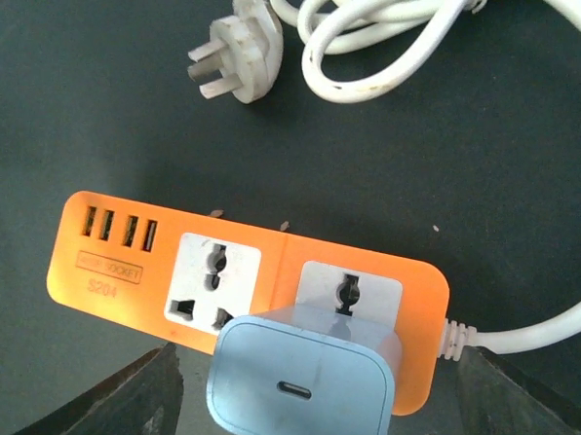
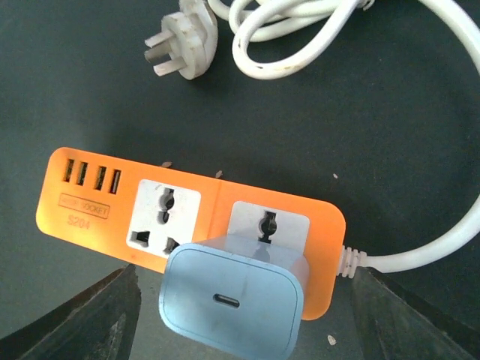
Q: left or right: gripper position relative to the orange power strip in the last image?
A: Right
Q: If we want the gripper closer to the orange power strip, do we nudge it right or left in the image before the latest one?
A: Left
